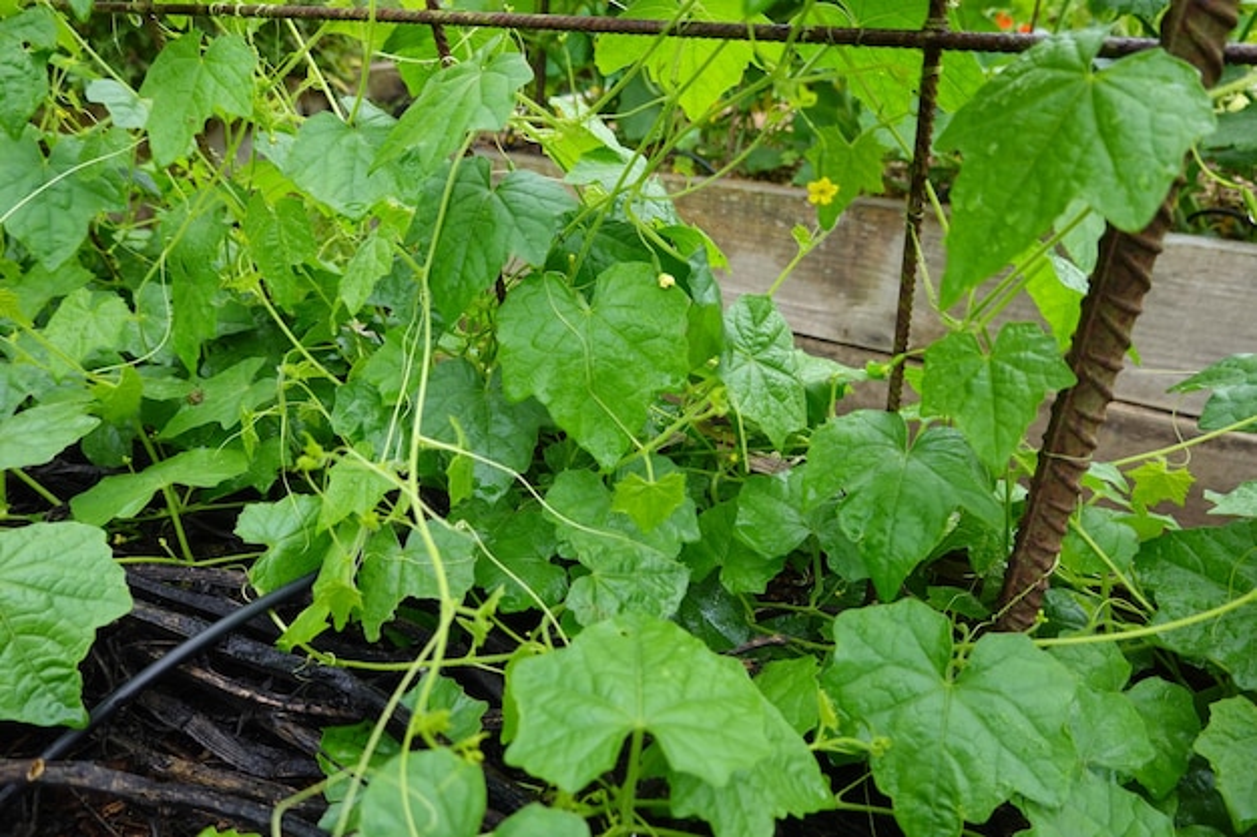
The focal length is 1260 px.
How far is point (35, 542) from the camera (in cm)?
59.0
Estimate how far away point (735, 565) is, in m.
0.630
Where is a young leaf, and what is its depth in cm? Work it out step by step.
Pixel: (1065, 147)
Edges: (948, 233), (1189, 67)
Size in the image = √((1189 − 948)² + (233 − 67)²) = 293 px
Real size ≈ 11.0 cm
Distance = focal length × real size ÷ size in the image = 1260 × 11.0 ÷ 293 = 47.3 cm
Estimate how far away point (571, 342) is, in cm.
60.1
